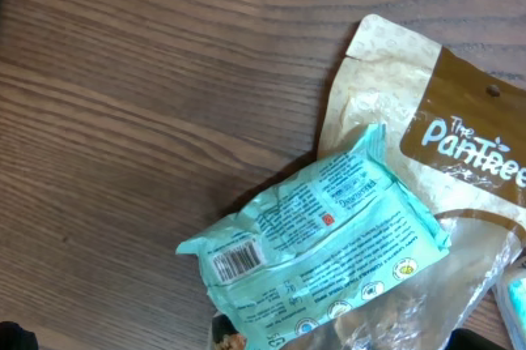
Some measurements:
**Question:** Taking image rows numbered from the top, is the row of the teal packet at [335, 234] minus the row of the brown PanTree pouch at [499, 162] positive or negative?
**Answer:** positive

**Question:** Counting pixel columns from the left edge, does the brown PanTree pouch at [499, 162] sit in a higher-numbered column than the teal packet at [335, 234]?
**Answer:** yes

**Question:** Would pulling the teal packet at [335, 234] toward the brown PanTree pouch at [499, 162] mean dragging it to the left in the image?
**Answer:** no

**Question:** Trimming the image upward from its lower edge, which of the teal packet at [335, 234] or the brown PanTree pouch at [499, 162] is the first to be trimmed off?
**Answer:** the teal packet

